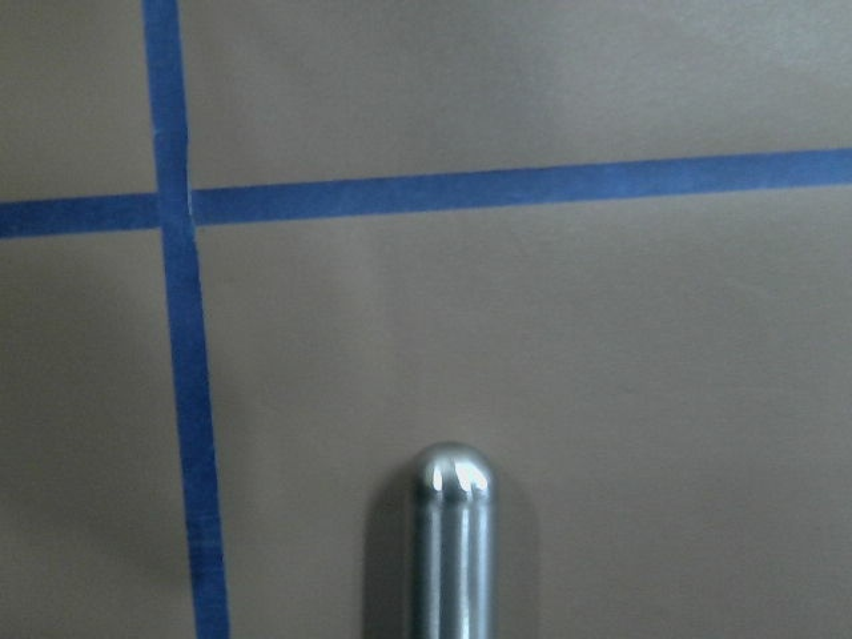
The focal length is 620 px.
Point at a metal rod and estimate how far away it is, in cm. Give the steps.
Position in the image: (454, 491)
Opposite edges: (409, 540), (496, 542)
Size in the image = √((496 - 409)² + (542 - 540)²) = 87 px
Actual size ≈ 2.2 cm
Distance from the camera = focal length · actual size / size in the image = 620 · 2.2 / 87 = 15.7 cm
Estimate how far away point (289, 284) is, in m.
0.169
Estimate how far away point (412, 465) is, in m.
0.171
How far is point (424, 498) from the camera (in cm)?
15.4
